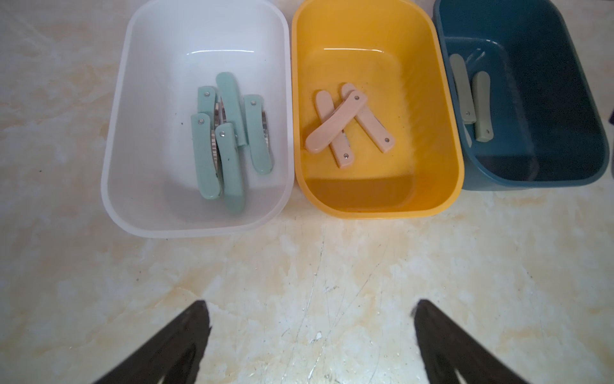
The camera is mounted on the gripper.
Which way should I jog the tool to line it up with the white box @ (113, 133), left or right?
Left

how far to the yellow box @ (432, 116) from the fingertips
A rough figure will do.
240 millimetres

Determine the axial distance between the fingertips and the white box @ (113, 133). A rough figure will do.
130 millimetres

Looking at this wrist-camera photo, should the end effector go up or down to be pointed right at the white box @ (113, 133)?
Up

